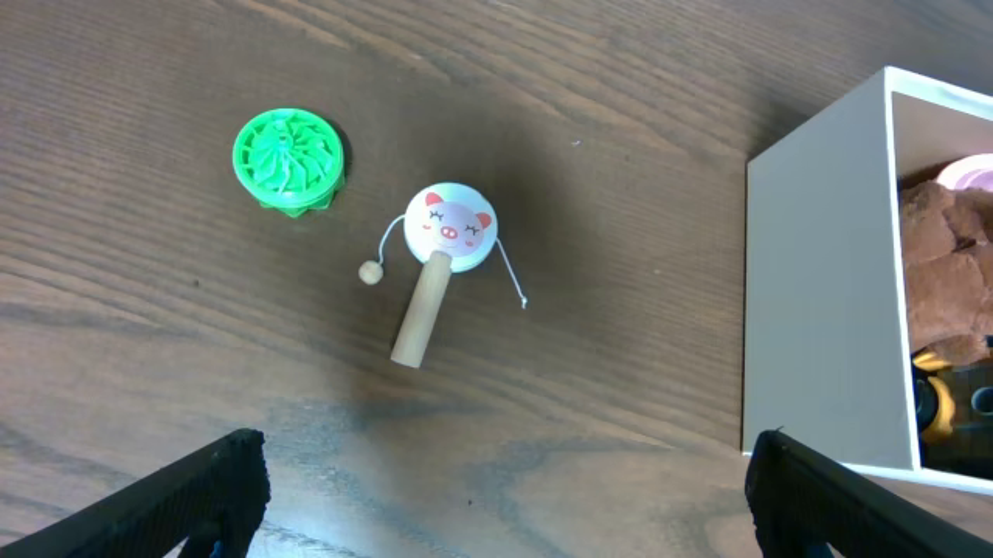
After rotating the image 180 degrees, does the plush appear to the left of the green round toy?

Yes.

Of the two upright gridlines in a rule-of-thirds overlay, which one, right or left, is more distant from the plush?

Left.

Between the claim that the pig-faced rattle drum is further left than the green round toy and the claim that the green round toy is further left than the pig-faced rattle drum, which is correct, the second claim or the first claim?

The second claim.

